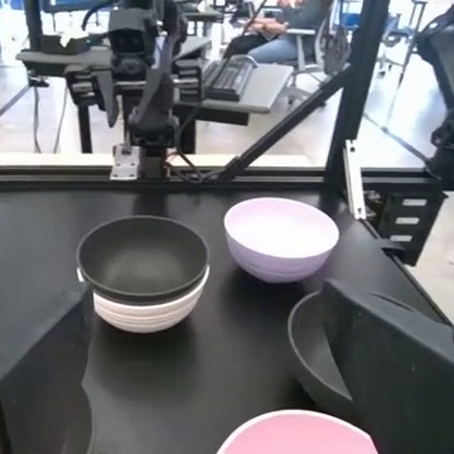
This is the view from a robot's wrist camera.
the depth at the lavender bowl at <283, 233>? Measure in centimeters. 61.3 cm
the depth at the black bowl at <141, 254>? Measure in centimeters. 52.9 cm
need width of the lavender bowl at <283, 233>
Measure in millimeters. 145 mm
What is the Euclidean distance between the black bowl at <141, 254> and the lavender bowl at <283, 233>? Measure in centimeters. 22.3 cm
